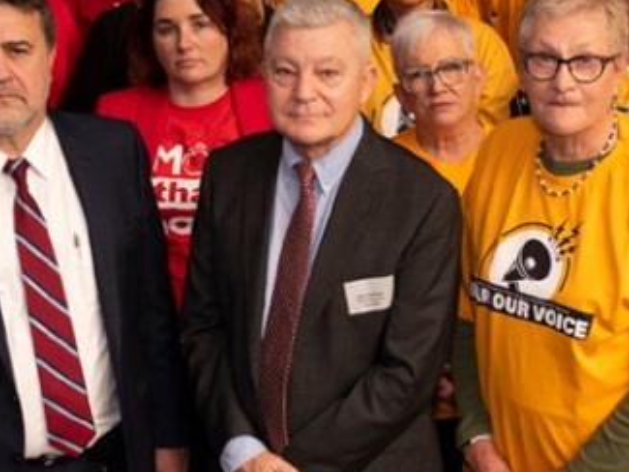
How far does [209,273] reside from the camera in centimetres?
299

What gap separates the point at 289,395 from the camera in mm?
2837

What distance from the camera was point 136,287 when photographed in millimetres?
3031

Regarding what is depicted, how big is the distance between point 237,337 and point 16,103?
60 centimetres

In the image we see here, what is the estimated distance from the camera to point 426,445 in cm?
294

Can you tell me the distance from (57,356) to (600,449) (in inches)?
40.5

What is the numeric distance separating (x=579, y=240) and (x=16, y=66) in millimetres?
1084

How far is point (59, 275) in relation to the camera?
2907 millimetres

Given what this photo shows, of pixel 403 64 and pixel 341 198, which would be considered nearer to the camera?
pixel 341 198

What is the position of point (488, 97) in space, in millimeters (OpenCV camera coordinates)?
(445, -353, 3907)

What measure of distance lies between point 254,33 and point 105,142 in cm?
70

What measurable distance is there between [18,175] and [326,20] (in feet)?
2.14

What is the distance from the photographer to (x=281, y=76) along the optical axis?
9.22 feet

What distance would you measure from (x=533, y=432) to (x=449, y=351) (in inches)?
9.0

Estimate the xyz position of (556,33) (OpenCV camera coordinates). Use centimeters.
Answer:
(43, -36, 272)

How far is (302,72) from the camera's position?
2775mm

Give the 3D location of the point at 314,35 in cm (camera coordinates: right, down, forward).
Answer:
(0, -36, 277)

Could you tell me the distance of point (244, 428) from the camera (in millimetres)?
2904

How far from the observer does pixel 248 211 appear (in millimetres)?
2891

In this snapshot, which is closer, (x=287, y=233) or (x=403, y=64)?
(x=287, y=233)
